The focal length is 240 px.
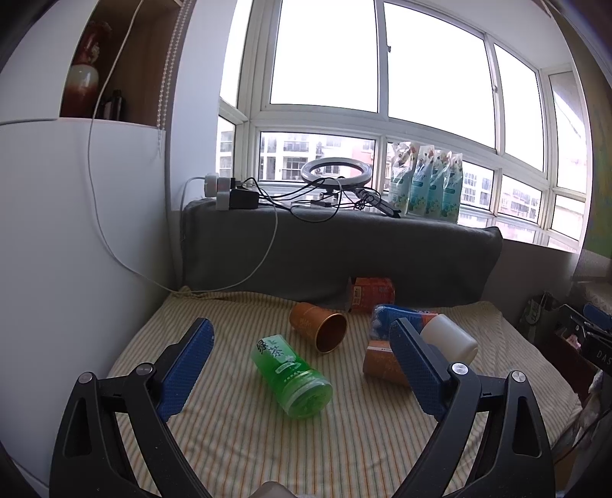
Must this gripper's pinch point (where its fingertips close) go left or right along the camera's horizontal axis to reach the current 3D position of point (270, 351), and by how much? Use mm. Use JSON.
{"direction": "left", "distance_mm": 41}

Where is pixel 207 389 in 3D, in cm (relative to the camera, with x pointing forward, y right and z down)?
(26.9, -13.1, 18.6)

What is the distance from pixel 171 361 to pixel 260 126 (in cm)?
125.8

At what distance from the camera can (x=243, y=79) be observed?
0.961m

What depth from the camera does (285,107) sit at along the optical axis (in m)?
1.061

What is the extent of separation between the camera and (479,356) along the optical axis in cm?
31.9

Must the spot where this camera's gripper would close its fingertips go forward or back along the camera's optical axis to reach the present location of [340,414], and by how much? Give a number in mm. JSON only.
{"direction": "forward", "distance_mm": 119}

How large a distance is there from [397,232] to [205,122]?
2.074 feet

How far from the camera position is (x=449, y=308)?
18.31 inches

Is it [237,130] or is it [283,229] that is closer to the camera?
[283,229]

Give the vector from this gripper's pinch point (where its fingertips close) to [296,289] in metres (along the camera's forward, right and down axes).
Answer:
(0.388, -0.013, 0.041)

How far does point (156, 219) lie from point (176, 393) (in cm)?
50.2

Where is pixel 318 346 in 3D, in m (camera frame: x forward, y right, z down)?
(0.368, 0.027, 0.151)

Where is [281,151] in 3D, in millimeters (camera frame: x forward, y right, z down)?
(1189, -111, -560)

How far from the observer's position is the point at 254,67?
0.958 m

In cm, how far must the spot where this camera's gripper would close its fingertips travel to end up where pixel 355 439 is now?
21.2

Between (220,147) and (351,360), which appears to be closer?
(351,360)

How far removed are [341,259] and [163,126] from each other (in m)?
0.509

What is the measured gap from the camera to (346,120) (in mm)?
1073

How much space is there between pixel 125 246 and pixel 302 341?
379 millimetres

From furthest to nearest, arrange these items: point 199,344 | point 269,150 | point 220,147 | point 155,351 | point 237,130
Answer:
1. point 269,150
2. point 237,130
3. point 220,147
4. point 155,351
5. point 199,344

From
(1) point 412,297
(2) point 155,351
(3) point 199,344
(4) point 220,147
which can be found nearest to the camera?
(3) point 199,344

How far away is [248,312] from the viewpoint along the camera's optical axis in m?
0.457

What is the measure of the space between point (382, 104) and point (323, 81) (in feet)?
1.134

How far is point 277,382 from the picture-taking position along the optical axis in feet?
0.820

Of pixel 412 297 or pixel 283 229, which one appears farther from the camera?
pixel 412 297

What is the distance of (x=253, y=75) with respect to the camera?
97.5 centimetres
